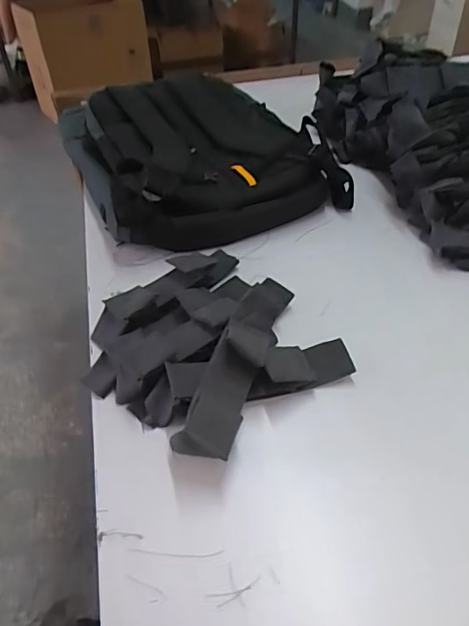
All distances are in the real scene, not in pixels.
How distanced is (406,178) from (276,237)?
202 mm

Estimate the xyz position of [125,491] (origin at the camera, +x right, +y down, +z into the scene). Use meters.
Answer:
(-0.097, 0.159, 0.442)

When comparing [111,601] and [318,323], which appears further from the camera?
[318,323]

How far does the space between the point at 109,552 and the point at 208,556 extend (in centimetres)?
8.1

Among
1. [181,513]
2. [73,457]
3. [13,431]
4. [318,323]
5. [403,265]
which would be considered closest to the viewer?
[181,513]

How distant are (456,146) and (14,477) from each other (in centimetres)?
131.6

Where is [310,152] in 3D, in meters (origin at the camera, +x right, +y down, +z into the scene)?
(0.113, -0.238, 0.738)

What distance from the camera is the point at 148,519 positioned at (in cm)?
42.2

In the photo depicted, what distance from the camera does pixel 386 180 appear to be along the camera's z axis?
0.826 meters

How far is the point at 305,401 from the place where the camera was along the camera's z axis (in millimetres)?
515

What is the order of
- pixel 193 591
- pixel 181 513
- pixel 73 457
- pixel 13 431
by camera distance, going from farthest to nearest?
pixel 13 431, pixel 73 457, pixel 181 513, pixel 193 591

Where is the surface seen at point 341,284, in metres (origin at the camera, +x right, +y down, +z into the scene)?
(0.136, -0.036, 0.632)

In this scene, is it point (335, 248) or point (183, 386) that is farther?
point (335, 248)

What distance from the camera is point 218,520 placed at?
0.423 meters

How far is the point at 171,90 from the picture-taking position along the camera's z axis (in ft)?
3.108

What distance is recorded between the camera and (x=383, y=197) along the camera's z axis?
31.04 inches

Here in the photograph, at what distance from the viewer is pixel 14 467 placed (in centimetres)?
137.8

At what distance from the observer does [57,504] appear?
127.3 cm

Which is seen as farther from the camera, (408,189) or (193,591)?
(408,189)

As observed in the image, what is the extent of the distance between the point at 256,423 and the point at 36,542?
99.2cm

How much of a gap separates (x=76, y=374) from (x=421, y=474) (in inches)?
53.57

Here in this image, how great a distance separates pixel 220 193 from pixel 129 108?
0.442 m

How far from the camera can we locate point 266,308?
0.546 m
